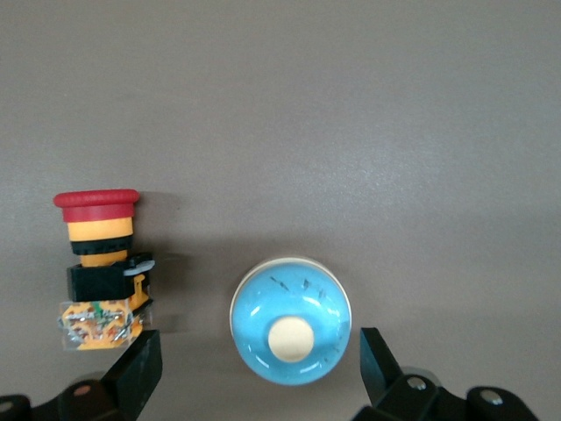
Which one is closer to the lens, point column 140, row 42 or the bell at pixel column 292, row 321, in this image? I'd say the bell at pixel column 292, row 321.
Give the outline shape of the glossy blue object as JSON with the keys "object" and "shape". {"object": "glossy blue object", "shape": "circle"}
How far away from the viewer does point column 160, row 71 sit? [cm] Close to 19.0cm.
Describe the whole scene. Two objects rest on a plain grey surface, seen from a gripper-mounted camera. On the left is a push-button switch with a red cap, a yellow and black body and a clear-cased end, and to its right is a shiny blue round object with a cream centre. Black gripper jaws reach in from the bottom corners.
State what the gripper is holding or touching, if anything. Nothing; its jaws are open and empty.
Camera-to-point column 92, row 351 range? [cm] Point column 92, row 351 sits about 18.8cm away.
